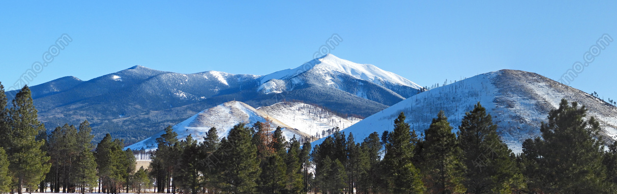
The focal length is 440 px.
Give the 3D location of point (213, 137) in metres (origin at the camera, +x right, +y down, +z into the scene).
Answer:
(-14.19, 6.03, 66.30)

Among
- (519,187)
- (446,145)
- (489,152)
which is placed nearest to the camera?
(489,152)

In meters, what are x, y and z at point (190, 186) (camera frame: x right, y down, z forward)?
(-12.11, 9.17, 45.46)

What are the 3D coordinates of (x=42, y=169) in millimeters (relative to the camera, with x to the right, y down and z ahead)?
(-32181, 8773, 54382)

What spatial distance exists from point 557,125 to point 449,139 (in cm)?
1819

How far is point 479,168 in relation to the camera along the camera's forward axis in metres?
35.9

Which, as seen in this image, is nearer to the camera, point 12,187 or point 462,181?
point 462,181

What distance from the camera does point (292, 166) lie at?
65.8 meters

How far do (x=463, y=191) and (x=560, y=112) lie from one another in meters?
15.1

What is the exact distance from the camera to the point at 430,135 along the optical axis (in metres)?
46.5

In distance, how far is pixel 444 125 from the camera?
4611 cm

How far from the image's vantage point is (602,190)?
2472cm

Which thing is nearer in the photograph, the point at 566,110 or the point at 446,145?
the point at 566,110

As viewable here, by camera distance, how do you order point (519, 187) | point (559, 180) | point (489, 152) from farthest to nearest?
1. point (519, 187)
2. point (489, 152)
3. point (559, 180)

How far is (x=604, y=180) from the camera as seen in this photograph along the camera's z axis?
25.9 meters

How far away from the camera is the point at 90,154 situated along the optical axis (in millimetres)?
76689

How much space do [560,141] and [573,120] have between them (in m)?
1.52

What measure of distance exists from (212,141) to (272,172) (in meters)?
21.6

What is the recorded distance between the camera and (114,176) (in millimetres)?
78374

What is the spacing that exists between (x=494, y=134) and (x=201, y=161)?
2884cm

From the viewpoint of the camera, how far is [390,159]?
1868 inches

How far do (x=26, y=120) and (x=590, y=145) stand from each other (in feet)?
188
